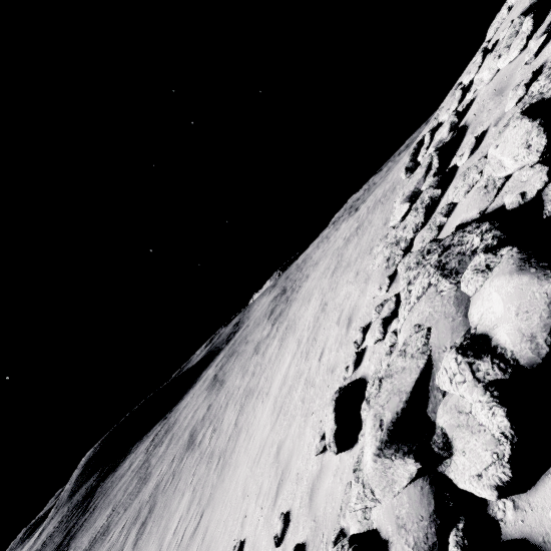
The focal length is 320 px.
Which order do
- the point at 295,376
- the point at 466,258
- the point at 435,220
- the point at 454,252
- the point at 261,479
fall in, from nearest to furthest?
1. the point at 466,258
2. the point at 454,252
3. the point at 435,220
4. the point at 261,479
5. the point at 295,376

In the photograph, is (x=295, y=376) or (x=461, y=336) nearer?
(x=461, y=336)

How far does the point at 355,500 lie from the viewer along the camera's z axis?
2.93m

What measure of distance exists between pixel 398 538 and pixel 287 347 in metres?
18.1

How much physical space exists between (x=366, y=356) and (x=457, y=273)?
10.3 feet

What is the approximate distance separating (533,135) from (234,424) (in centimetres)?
2223

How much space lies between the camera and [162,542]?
66.7 ft

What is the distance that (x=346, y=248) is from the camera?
71.3 ft

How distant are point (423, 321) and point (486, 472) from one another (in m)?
1.61

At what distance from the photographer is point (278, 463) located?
8.37 m

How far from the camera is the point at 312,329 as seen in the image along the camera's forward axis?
15.1m

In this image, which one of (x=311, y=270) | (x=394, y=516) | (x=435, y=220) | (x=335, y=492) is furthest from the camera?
(x=311, y=270)

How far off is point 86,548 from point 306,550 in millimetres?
52632

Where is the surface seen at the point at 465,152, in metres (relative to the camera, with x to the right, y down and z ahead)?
(3.57, -2.29, 5.92)

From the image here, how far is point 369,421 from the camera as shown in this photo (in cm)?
317

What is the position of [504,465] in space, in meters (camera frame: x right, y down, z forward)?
(1.39, 1.15, 1.83)

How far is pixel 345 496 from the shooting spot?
143 inches

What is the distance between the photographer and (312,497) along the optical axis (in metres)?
5.04

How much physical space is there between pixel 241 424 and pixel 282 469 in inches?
490

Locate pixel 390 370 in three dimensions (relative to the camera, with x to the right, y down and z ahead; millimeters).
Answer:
(1236, 1014, 3337)

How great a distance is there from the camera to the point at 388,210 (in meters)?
12.7
